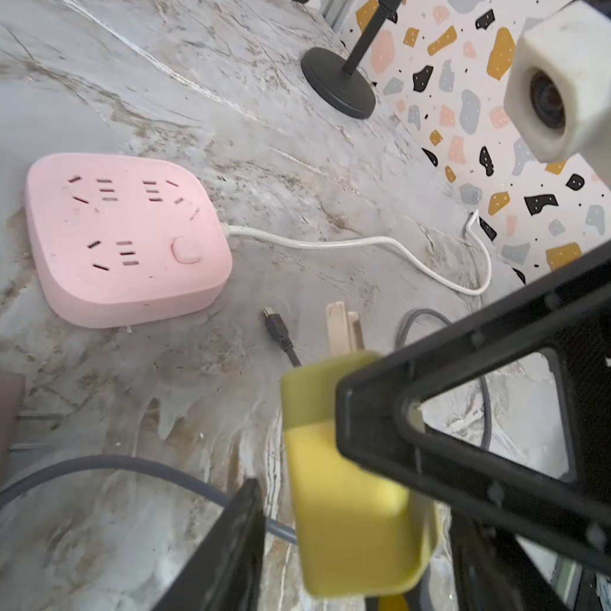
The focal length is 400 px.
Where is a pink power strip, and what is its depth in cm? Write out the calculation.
Pixel: (133, 260)
Endpoints: (115, 155), (143, 322)
Span in the image = √((143 − 115)² + (322 − 155)²) = 169 px
Physical span ≈ 9.9 cm
Distance = focal length × physical span / span in the image = 400 × 9.9 / 169 = 23.4 cm
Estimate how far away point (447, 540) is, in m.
0.269
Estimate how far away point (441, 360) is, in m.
0.078
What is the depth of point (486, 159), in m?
0.608
